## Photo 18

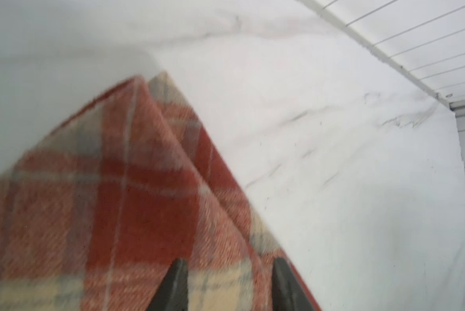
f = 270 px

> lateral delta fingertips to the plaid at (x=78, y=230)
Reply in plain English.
About 2.8 inches to the left.
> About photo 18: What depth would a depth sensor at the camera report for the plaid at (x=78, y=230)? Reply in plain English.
Its depth is about 5.2 inches.
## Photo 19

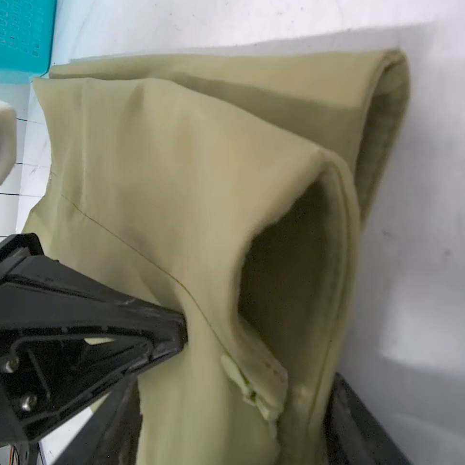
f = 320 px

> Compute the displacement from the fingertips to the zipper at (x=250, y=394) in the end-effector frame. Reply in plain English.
You'd move 0.2 inches to the right, 0.1 inches down and 0.0 inches forward.
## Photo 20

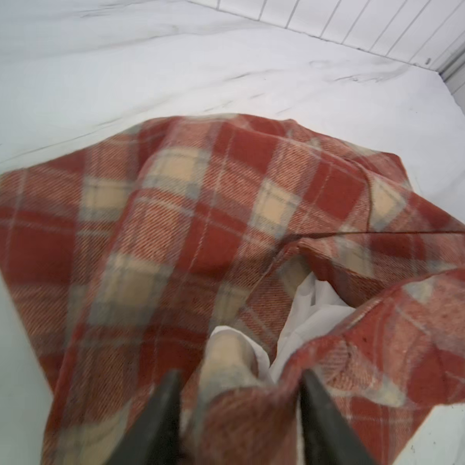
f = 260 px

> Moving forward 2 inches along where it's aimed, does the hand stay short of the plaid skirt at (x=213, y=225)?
Yes
